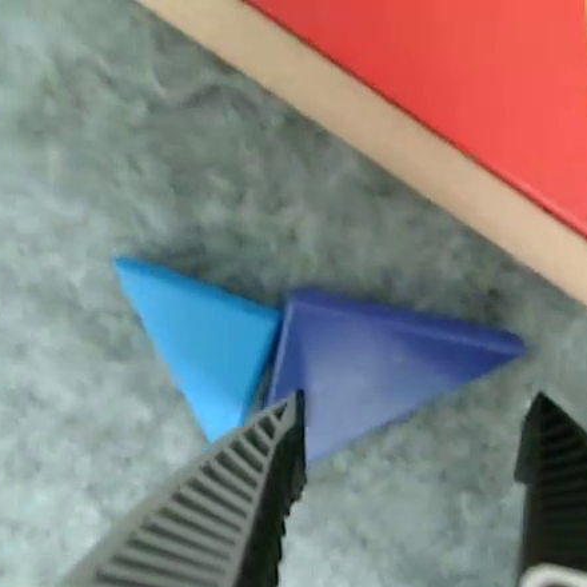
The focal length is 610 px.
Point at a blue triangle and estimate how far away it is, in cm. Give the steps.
Position in the image: (214, 336)
Endpoints: (160, 353), (251, 302)
Size in the image = √((251 - 160)² + (353 - 302)²) = 104 px
Real size ≈ 2.3 cm
Distance from the camera = focal length × real size / size in the image = 610 × 2.3 / 104 = 13.5 cm
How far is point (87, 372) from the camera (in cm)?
14.1
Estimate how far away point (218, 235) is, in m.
0.13
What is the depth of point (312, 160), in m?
0.12
